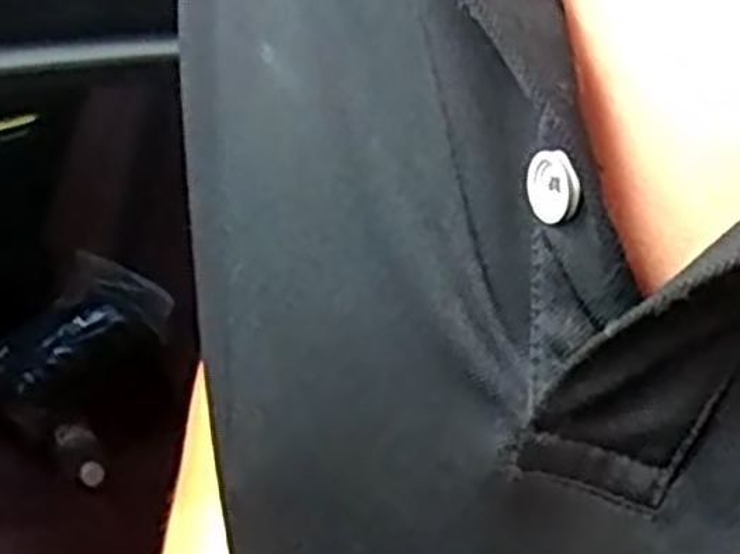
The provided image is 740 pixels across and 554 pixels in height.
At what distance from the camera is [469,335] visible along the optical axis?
0.181 meters

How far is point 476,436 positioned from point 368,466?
3.2cm

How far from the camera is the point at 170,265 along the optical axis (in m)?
1.937

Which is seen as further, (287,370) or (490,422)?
(287,370)

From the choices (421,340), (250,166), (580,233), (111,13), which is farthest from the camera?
(111,13)

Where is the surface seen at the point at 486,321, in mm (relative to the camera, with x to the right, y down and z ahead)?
(20, 8, 179)

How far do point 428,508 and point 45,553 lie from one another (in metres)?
1.335

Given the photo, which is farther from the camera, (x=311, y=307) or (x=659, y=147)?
(x=311, y=307)

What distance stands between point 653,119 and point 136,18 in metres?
0.363

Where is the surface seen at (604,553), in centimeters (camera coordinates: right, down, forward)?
(3.9, 4.6, 17.0)

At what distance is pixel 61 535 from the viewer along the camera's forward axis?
1.416m

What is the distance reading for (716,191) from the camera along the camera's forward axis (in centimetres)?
16.0

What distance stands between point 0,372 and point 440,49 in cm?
159.8

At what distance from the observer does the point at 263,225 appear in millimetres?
232

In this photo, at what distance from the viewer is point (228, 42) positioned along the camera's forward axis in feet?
0.836

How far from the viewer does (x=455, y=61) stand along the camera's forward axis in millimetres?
184

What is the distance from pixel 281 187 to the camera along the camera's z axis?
225 mm

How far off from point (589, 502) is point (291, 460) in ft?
0.243

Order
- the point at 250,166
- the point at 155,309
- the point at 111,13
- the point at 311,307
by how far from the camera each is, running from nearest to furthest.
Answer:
the point at 311,307 → the point at 250,166 → the point at 111,13 → the point at 155,309

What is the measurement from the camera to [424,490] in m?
0.190

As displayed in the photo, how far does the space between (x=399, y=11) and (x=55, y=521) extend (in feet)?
4.466

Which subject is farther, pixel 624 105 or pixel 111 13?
pixel 111 13

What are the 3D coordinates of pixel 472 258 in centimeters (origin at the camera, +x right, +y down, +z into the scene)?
(1.8, -0.3, 18.3)
